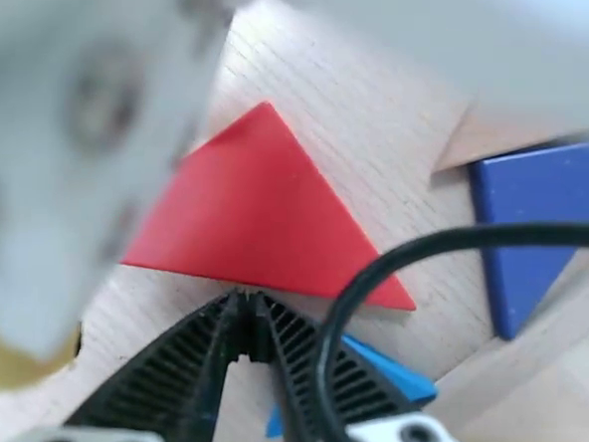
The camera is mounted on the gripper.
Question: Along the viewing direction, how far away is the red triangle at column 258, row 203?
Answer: About 12.8 centimeters from the camera.

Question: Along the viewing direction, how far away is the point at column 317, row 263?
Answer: About 13.0 centimeters from the camera.

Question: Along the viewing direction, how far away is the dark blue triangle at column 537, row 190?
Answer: About 12.1 centimeters from the camera.

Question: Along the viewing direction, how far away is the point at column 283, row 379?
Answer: About 9.6 centimeters from the camera.

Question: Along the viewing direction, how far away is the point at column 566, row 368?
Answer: About 13.0 centimeters from the camera.

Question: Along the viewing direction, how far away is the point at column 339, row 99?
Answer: About 12.3 centimeters from the camera.

